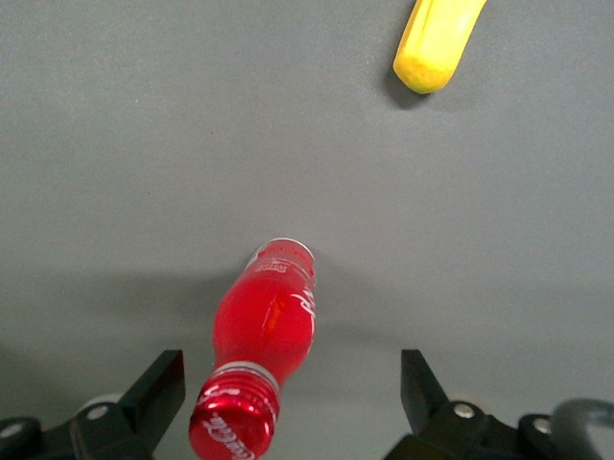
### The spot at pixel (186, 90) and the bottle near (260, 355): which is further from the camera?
The spot at pixel (186, 90).

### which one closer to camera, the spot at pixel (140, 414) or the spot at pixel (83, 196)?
The spot at pixel (140, 414) is closer.

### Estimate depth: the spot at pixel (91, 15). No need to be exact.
Approximately 26 centimetres.

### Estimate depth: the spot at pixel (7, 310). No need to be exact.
It's roughly 29 centimetres from the lens.

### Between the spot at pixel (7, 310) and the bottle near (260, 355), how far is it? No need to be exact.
Estimated: 28 centimetres.

